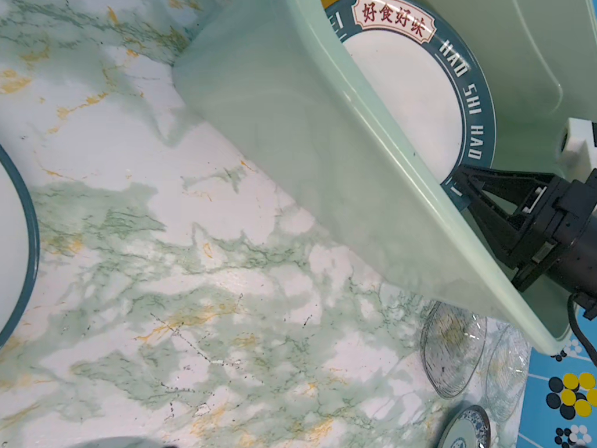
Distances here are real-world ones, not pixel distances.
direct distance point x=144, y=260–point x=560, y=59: 41 cm
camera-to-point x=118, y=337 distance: 29 cm
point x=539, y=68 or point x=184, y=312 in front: point x=184, y=312
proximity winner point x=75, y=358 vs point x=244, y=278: point x=75, y=358
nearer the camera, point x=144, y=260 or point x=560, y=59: point x=144, y=260
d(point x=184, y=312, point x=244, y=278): 5 cm
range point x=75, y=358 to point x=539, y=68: 47 cm
